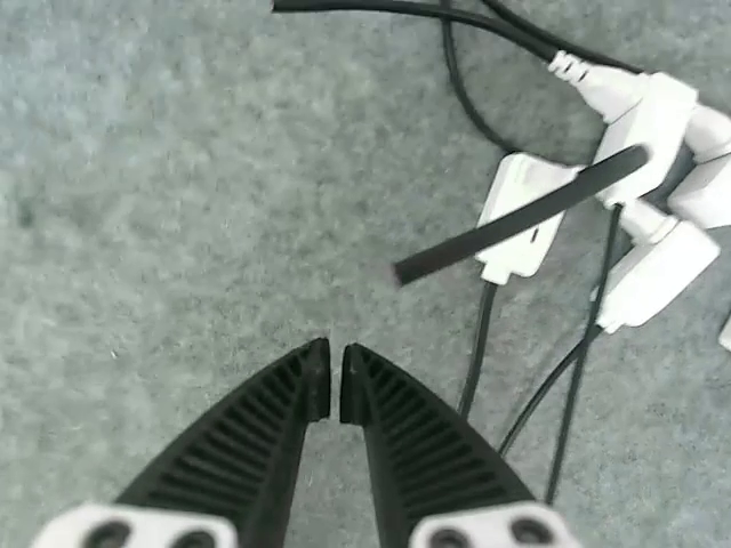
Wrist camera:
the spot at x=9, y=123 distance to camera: 22.1 cm
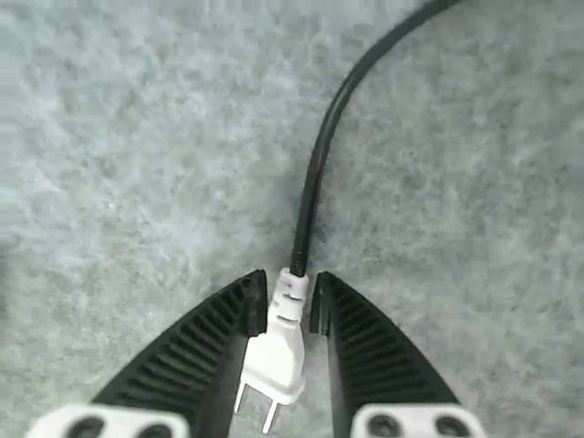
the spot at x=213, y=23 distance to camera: 10.3 cm
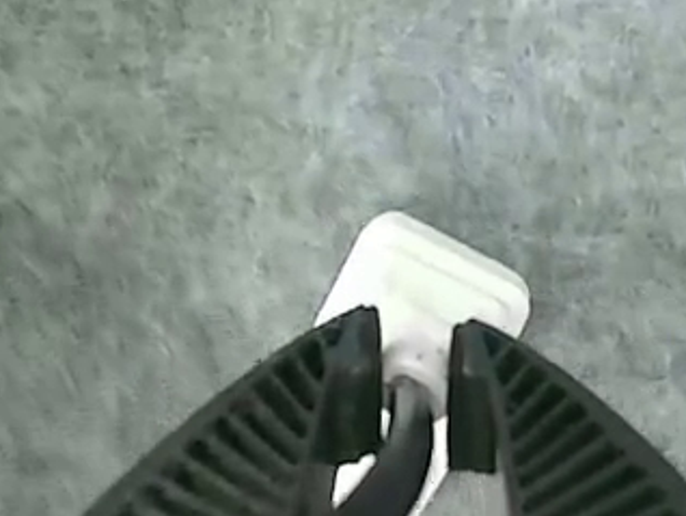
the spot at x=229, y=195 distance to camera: 17.6 cm
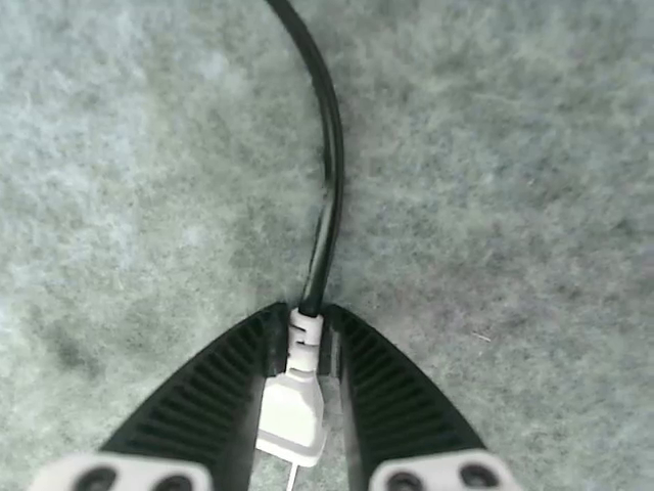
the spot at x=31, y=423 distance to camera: 13.9 cm
